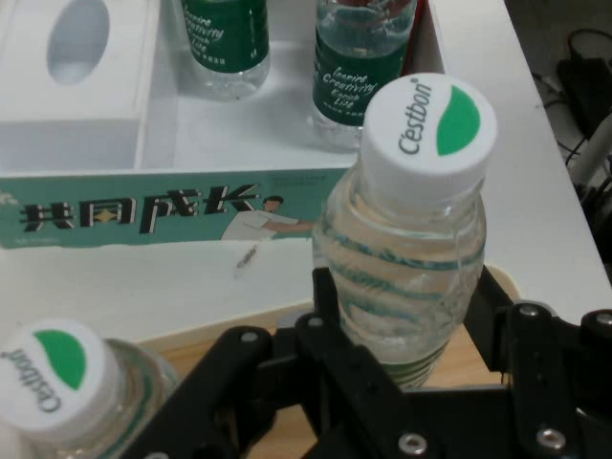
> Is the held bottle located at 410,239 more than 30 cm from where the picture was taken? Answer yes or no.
no
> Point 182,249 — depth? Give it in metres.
0.397
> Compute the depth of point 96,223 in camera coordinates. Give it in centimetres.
37.1
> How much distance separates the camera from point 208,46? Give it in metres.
0.412
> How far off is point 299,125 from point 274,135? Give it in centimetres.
2.1
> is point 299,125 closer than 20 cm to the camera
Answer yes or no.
no
